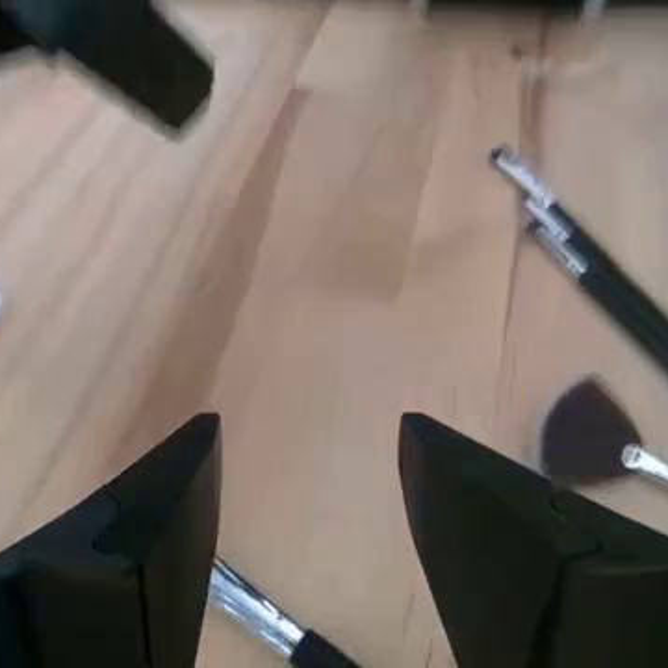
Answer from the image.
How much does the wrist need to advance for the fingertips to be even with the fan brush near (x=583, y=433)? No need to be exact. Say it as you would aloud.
ninety-nine millimetres
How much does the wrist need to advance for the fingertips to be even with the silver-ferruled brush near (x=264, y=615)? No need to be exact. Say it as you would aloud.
fifty-six millimetres
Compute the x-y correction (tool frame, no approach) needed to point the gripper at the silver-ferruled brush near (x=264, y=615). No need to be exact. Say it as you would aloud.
left: nine millimetres; down: ninety-five millimetres
